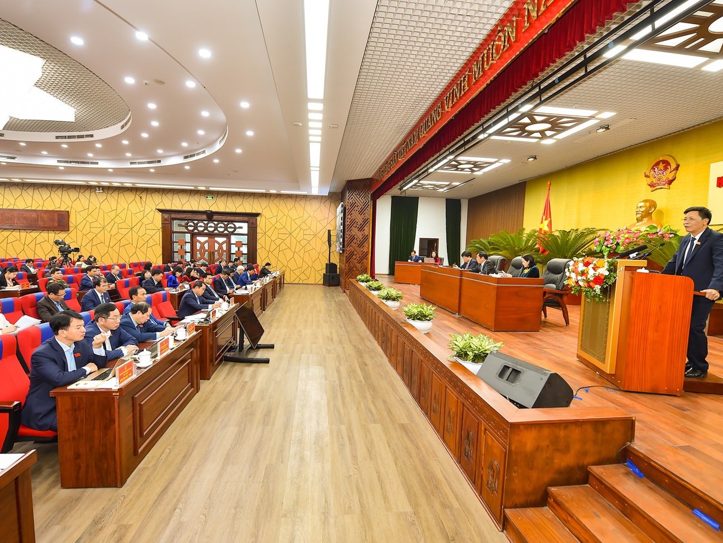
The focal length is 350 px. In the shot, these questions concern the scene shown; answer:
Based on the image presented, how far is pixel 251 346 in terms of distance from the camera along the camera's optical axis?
505 cm

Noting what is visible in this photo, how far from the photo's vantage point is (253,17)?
362 centimetres

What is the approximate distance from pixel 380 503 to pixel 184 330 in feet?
7.74

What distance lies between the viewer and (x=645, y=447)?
1.96 meters

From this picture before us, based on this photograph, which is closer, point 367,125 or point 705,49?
point 705,49

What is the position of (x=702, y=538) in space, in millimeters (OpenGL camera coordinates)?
(1395, -1088, -1428)

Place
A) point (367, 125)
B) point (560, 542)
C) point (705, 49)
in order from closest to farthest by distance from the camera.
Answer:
point (560, 542), point (705, 49), point (367, 125)

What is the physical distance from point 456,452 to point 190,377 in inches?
103

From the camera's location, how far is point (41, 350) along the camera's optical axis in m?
2.28

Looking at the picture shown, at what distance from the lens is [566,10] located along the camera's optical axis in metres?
2.61

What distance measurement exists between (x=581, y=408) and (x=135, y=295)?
166 inches

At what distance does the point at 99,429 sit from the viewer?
2141 millimetres

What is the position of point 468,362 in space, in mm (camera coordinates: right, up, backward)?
(862, -737, -2829)

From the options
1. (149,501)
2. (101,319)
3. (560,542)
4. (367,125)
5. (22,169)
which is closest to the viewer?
(560,542)

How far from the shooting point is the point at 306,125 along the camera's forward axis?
5805 mm

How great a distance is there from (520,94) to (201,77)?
437 centimetres

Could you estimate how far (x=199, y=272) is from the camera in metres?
8.68

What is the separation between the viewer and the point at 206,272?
385 inches

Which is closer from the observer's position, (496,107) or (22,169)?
(496,107)

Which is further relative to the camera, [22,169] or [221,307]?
[22,169]

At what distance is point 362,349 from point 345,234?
20.2ft

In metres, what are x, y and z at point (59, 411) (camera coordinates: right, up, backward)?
(-1.82, -0.84, -2.11)

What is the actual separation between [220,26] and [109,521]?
4.39 m
